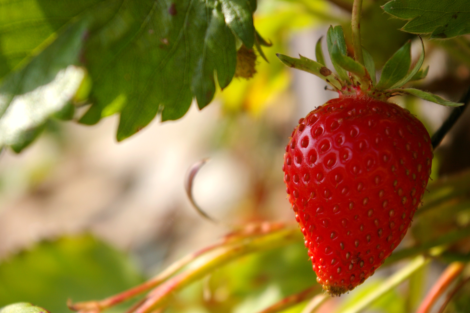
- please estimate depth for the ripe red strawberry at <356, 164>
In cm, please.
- 10.9 centimeters
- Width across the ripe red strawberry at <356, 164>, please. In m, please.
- 0.025 meters
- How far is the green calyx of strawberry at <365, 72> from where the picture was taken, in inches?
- 4.3 inches
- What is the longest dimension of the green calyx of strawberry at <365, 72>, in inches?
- 1.3 inches
